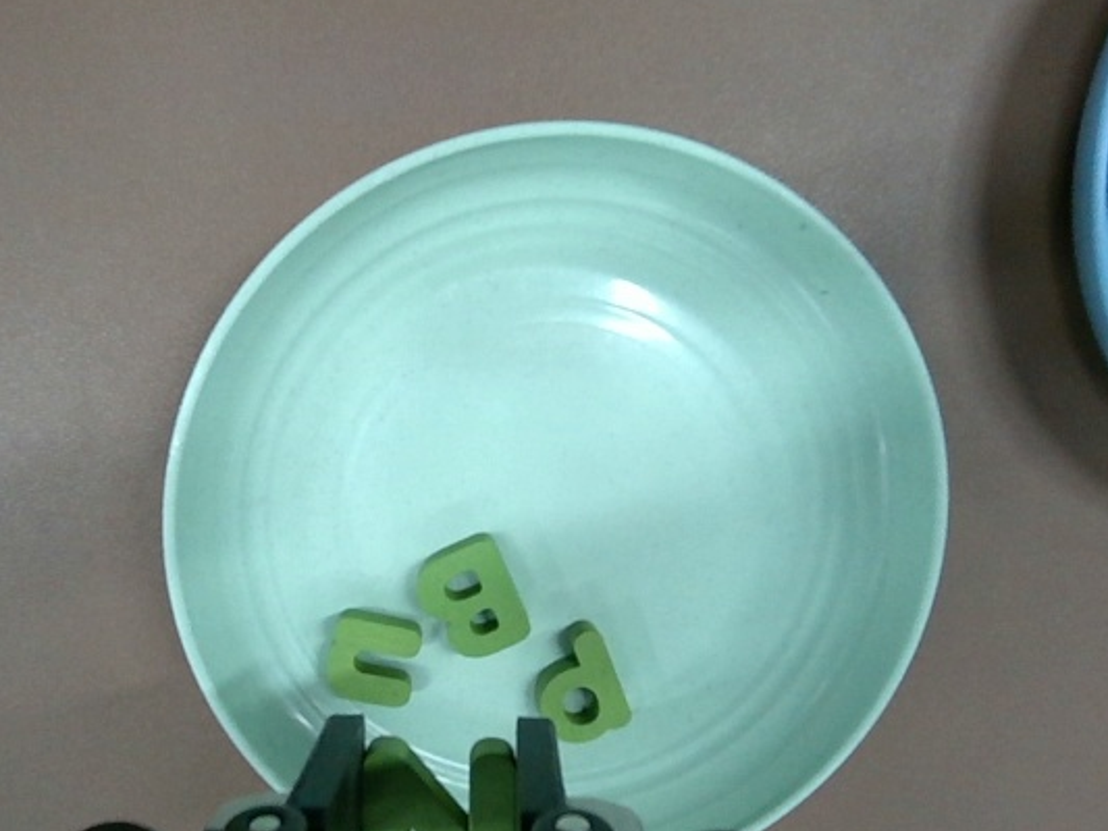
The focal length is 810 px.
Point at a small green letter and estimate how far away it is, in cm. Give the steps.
Pixel: (581, 697)
Opposite edges: (536, 699), (614, 669)
Span in pixels = sqrt((614 - 536)^2 + (699 - 669)^2) = 84 px
Physical span: about 2.3 cm
Distance = focal length * physical span / span in pixels = 810 * 2.3 / 84 = 22.2 cm
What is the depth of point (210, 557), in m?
0.201
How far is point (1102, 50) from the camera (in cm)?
20.2
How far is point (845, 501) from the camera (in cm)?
22.0
